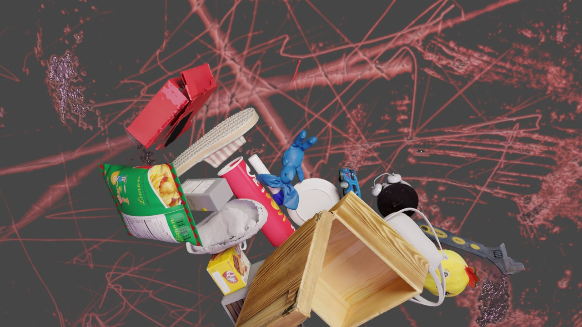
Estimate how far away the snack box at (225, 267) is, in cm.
100.9
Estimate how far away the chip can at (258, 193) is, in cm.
97.6
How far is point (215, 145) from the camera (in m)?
0.90
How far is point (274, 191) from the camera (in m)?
0.97
